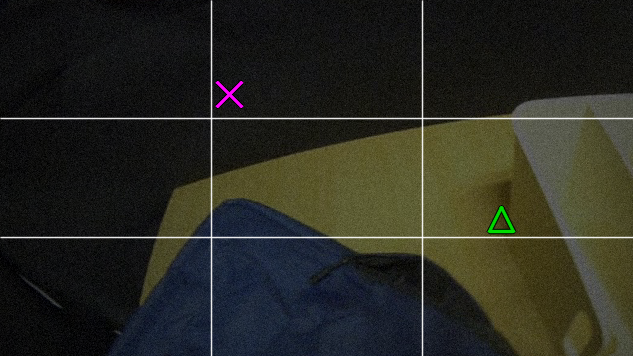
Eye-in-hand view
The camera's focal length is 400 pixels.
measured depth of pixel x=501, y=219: 44.4 cm
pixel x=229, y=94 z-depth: 57.5 cm
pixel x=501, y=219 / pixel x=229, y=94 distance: 44.3 cm
